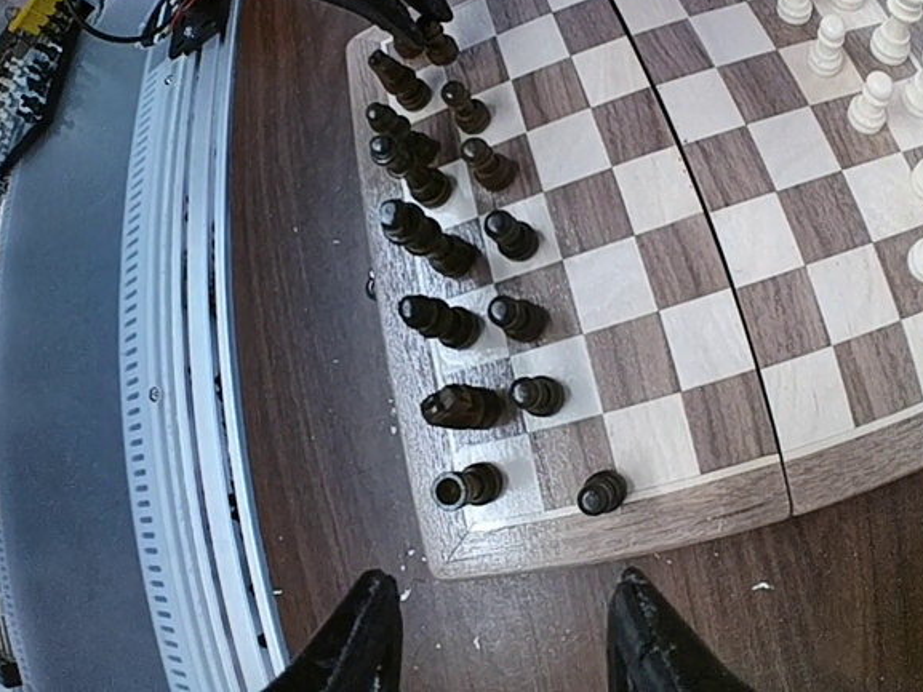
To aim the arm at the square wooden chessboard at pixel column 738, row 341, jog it 8.5 centimeters to the right and 0.3 centimeters up.
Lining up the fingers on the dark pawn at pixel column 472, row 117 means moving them 1.1 centimeters to the left and 7.0 centimeters up.
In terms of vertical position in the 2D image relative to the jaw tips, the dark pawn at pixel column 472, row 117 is further up.
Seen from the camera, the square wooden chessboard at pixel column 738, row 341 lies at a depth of 17.9 centimeters.
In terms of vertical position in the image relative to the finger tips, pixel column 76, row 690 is further down.
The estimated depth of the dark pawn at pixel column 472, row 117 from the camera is 22.9 centimeters.
